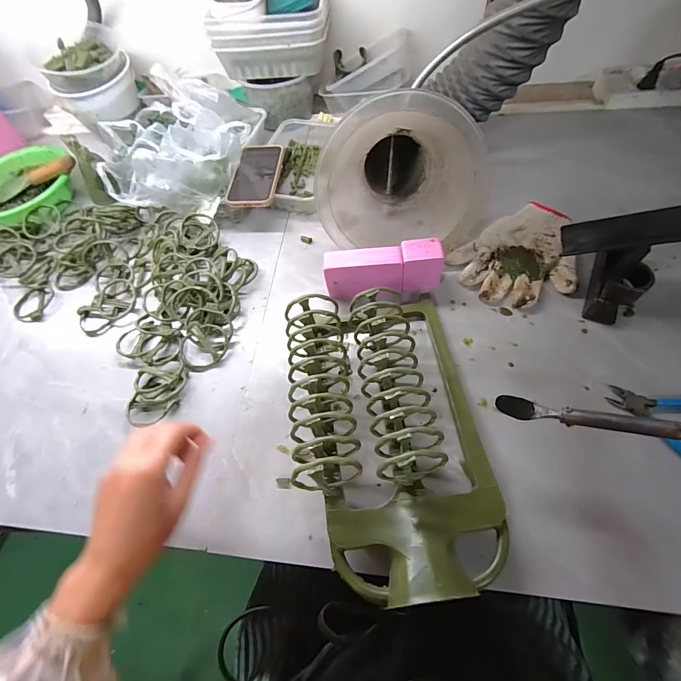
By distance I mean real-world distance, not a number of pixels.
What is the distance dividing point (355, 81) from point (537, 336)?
24.34 inches

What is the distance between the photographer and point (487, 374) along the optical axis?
17.96 inches

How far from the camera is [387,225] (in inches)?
23.12

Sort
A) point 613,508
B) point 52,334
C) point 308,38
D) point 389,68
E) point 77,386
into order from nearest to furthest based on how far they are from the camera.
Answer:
point 613,508 → point 77,386 → point 52,334 → point 308,38 → point 389,68

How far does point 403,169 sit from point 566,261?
0.32 meters

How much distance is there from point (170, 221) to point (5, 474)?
1.446ft

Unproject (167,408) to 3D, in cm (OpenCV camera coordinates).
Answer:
(-22.5, 8.8, 46.2)

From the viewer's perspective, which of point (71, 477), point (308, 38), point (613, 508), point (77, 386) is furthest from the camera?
point (308, 38)

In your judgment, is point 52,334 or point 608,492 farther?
point 52,334

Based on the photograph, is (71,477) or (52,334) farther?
(52,334)

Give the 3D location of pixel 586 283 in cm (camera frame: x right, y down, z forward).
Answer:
(35.2, -8.2, 50.8)

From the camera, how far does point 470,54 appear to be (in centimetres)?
53.4

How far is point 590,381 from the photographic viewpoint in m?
0.44

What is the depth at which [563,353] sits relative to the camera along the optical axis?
1.510ft

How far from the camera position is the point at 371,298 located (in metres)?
0.44

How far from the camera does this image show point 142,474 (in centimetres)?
30.3

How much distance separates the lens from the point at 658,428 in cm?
28.3

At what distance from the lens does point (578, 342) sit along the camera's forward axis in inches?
18.34

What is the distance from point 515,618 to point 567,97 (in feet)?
3.14

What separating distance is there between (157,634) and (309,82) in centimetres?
142.1

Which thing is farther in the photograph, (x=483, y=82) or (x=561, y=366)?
(x=483, y=82)

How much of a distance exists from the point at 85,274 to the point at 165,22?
0.60m

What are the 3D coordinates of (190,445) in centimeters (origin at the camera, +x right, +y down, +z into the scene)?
(-14.7, 10.3, 34.8)
